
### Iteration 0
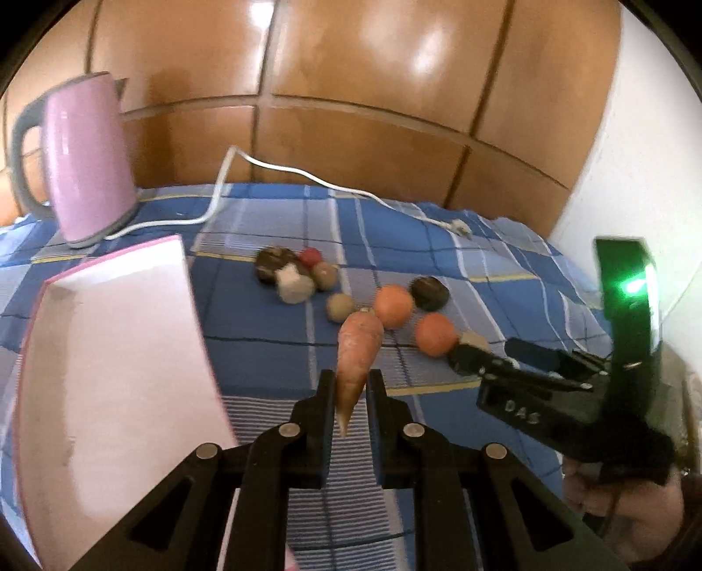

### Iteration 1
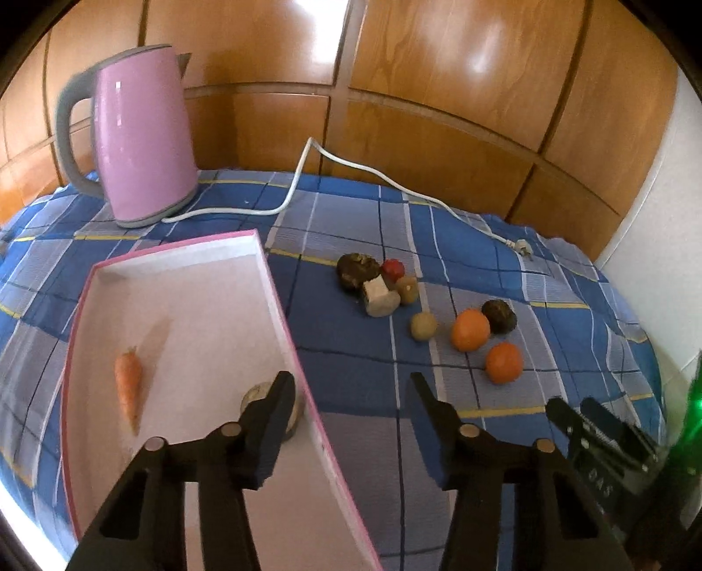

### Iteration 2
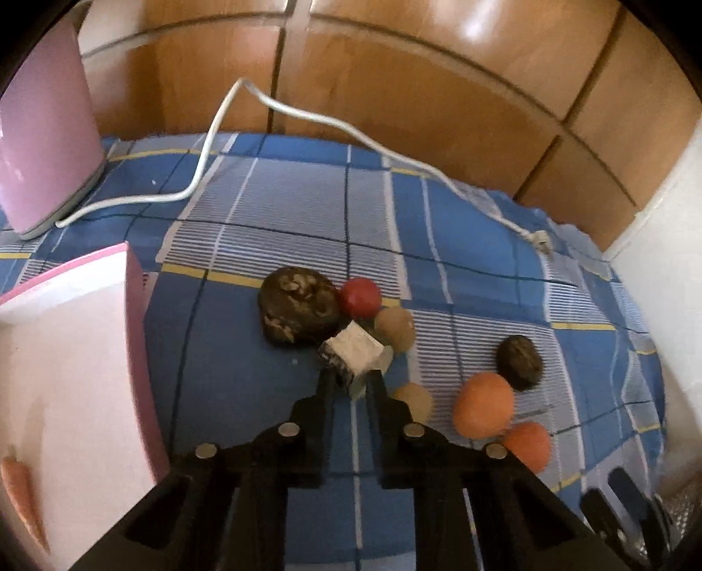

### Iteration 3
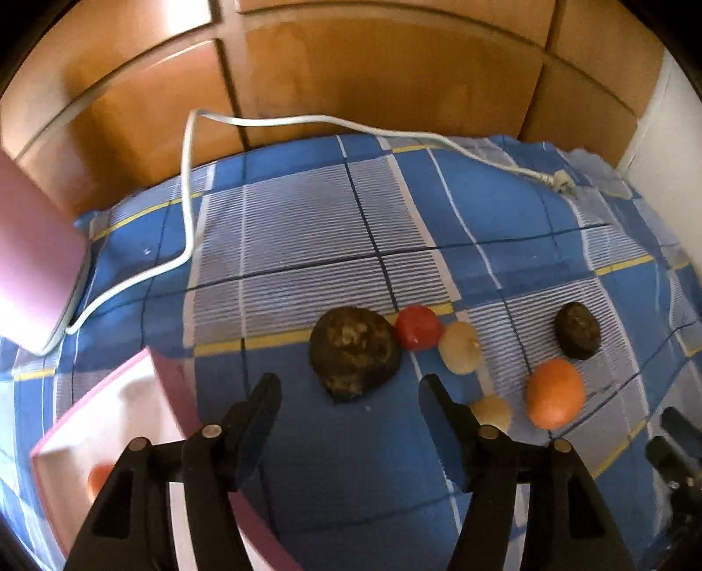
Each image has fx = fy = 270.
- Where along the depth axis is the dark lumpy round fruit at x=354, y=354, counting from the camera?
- ~123 mm.
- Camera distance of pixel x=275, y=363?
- ~143 mm.
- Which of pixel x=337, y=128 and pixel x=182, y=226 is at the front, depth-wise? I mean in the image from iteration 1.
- Pixel x=182, y=226.
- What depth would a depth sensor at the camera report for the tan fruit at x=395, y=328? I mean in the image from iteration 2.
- ~148 mm.
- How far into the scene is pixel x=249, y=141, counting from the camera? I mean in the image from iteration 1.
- ~374 mm.
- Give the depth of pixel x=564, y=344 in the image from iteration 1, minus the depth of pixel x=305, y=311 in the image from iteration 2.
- 142 mm.
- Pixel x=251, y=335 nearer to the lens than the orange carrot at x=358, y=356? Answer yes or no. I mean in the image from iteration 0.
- No.
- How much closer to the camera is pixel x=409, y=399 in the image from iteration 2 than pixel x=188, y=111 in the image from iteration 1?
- 188 mm.
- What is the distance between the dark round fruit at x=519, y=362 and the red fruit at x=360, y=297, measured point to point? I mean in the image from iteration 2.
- ~123 mm.
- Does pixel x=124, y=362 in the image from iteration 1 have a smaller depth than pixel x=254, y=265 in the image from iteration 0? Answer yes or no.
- Yes.
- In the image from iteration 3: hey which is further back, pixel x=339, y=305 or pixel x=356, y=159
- Pixel x=356, y=159.
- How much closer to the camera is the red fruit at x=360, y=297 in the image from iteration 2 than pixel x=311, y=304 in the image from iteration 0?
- 99 mm.
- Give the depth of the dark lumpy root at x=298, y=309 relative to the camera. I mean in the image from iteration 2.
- ~133 mm.
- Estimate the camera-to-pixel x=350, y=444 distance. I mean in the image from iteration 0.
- ~163 mm.
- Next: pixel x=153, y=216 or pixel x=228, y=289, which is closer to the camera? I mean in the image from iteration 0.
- Pixel x=228, y=289.
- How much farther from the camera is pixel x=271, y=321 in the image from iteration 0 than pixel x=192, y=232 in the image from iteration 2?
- 61 mm.
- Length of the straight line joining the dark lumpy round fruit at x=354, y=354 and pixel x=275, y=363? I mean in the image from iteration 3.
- ~48 mm.
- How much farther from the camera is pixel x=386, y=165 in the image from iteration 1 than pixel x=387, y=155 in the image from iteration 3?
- 195 mm.
